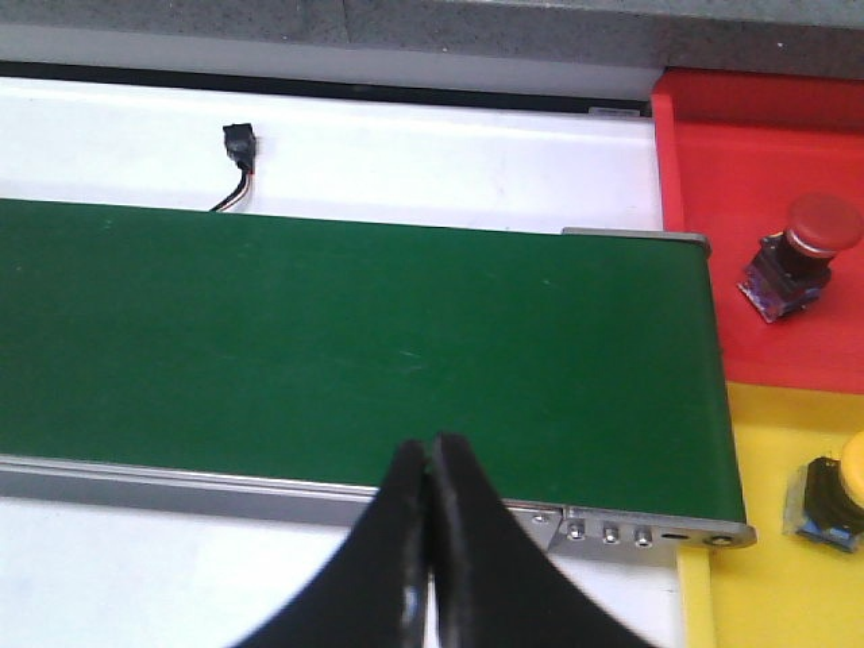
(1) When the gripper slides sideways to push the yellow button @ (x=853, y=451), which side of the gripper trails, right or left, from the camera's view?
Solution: left
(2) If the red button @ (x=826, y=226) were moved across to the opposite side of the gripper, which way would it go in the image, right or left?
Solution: left
